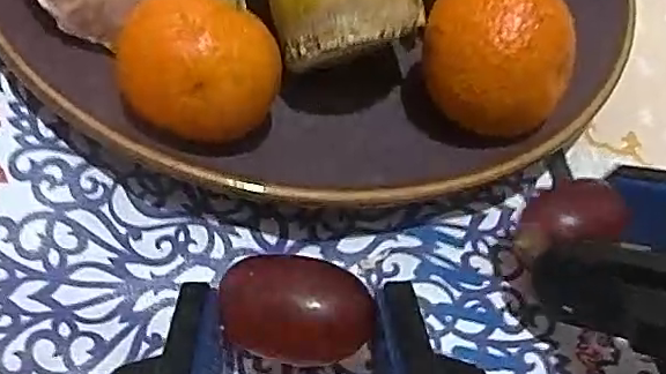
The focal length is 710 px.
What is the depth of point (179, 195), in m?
0.154
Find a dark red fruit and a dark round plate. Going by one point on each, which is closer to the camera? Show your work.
Dark red fruit: pixel (289, 309), depth: about 11.8 cm
Dark round plate: pixel (354, 137), depth: about 16.0 cm
Comparison: 11.8 < 16.0
Answer: dark red fruit
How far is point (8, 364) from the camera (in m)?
0.123
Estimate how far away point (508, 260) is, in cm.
15.4
